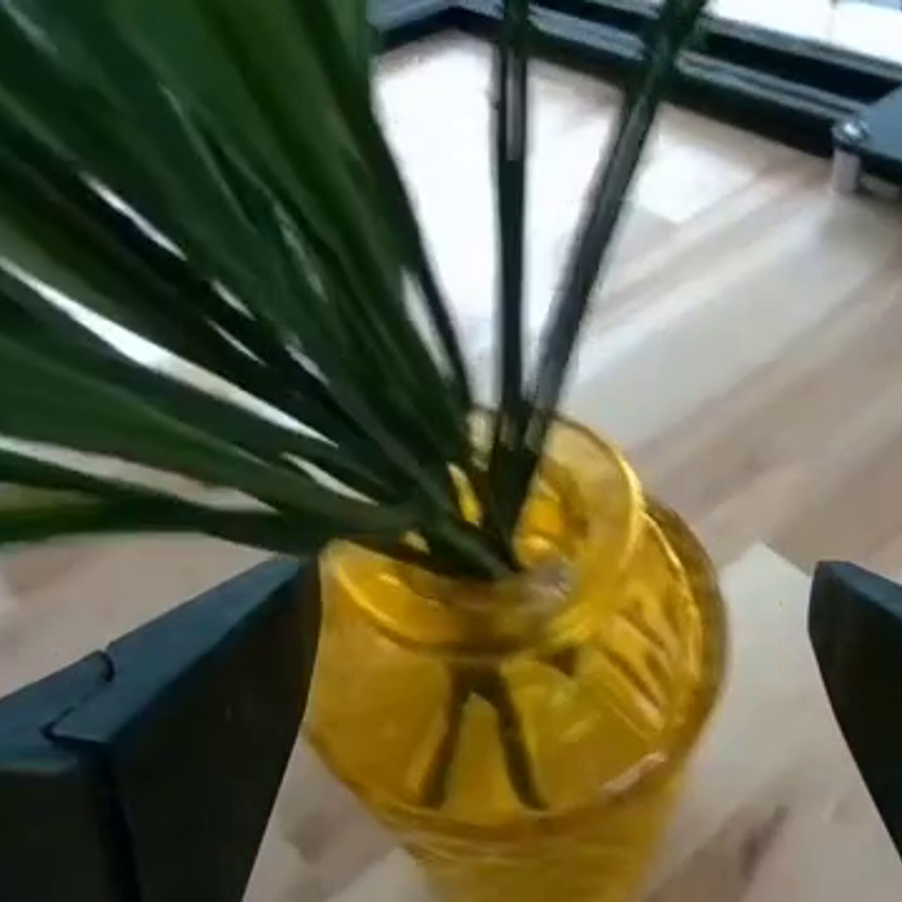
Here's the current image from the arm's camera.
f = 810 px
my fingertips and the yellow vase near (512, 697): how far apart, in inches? 0.7 inches
